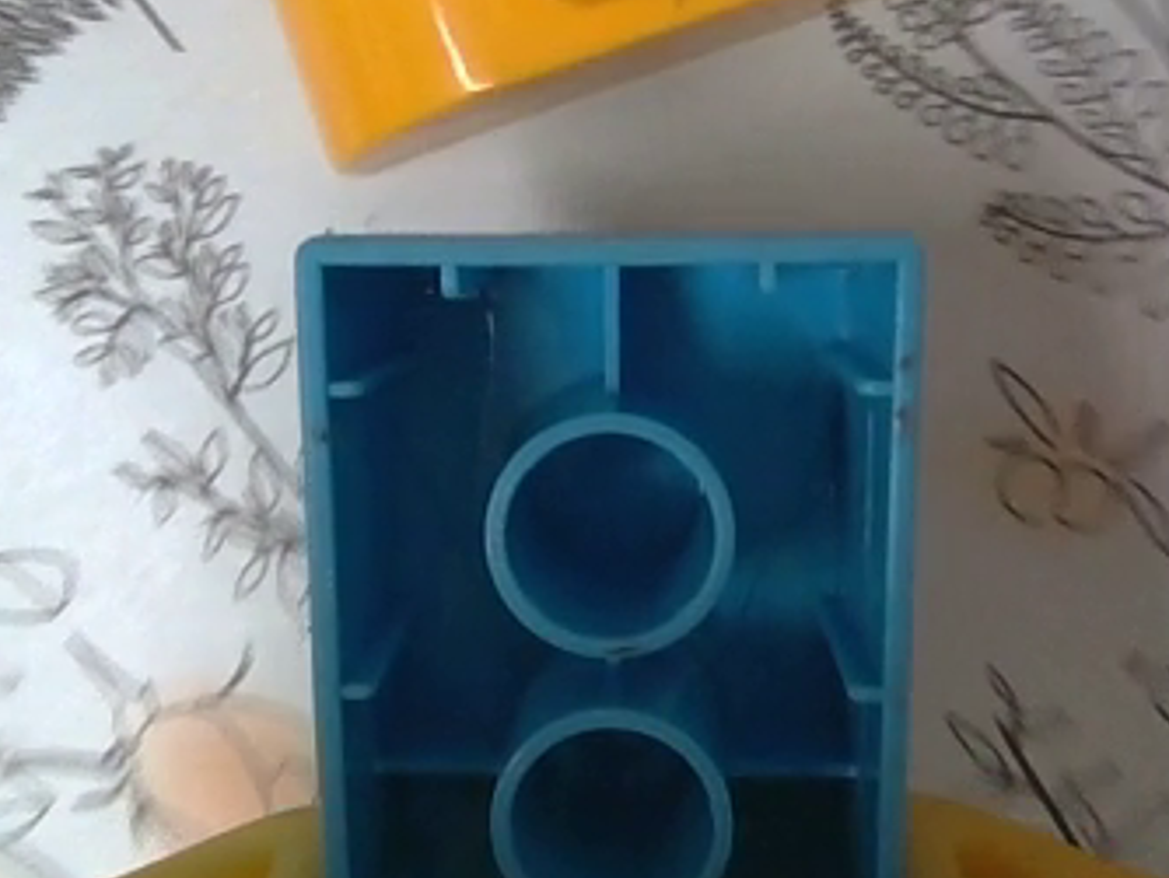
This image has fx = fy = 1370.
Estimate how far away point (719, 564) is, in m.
0.07
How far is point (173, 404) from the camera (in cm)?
10.9
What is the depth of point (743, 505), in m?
0.09
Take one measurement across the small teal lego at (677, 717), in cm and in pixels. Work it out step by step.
Actual size ≈ 3.1 cm
Opposite edges: (320, 717), (904, 717)
Apparent size = 904 − 320 = 584 px
